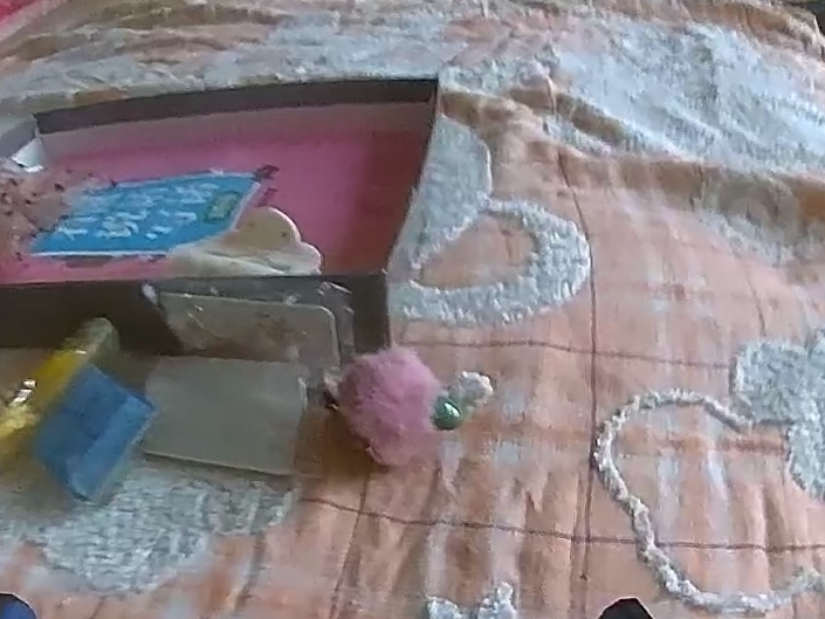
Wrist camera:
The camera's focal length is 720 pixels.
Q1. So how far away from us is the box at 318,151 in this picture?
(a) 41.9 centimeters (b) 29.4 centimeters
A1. a

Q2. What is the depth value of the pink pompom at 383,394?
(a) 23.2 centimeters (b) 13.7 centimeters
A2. a

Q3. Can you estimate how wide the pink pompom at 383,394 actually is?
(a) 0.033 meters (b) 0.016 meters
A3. a

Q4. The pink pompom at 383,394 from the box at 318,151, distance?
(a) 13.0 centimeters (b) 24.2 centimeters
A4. b

